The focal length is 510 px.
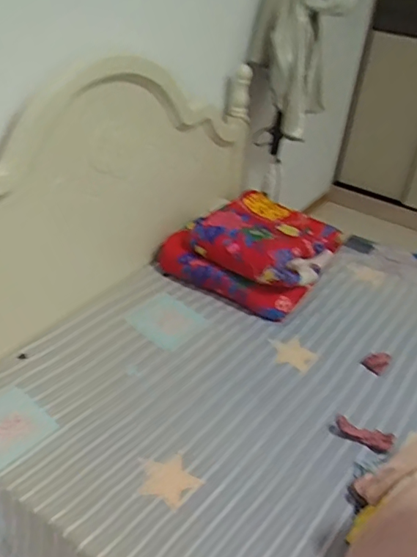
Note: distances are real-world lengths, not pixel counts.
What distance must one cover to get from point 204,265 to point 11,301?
2.204ft

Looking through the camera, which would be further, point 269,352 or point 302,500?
point 269,352

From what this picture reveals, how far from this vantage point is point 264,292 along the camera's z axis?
1731 mm

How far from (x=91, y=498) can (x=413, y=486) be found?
69.4cm

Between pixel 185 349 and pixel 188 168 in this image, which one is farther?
pixel 188 168

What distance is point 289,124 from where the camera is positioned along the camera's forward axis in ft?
6.702

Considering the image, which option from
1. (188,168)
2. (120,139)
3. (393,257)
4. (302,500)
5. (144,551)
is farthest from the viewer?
(393,257)

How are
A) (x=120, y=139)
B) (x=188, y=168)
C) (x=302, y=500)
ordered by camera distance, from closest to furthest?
(x=302, y=500)
(x=120, y=139)
(x=188, y=168)

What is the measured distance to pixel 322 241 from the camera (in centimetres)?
195.3

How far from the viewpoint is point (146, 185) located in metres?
1.794

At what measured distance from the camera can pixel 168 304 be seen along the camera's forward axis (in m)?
1.709

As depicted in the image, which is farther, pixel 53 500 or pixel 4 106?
pixel 4 106

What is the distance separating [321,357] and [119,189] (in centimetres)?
85.0

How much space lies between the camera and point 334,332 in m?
1.736

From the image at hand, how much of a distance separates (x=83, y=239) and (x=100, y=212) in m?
0.106

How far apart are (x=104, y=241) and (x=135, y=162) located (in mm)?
280

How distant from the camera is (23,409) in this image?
1.336m

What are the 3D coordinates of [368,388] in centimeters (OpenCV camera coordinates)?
(49.4, 34.0, 156.7)

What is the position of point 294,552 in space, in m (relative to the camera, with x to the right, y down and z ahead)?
(0.200, 0.633, 1.156)

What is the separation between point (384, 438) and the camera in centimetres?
135.1

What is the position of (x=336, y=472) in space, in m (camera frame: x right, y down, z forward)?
(0.320, 0.485, 1.262)

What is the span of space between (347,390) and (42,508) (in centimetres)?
93.4

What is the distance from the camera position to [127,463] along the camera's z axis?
1.230 metres
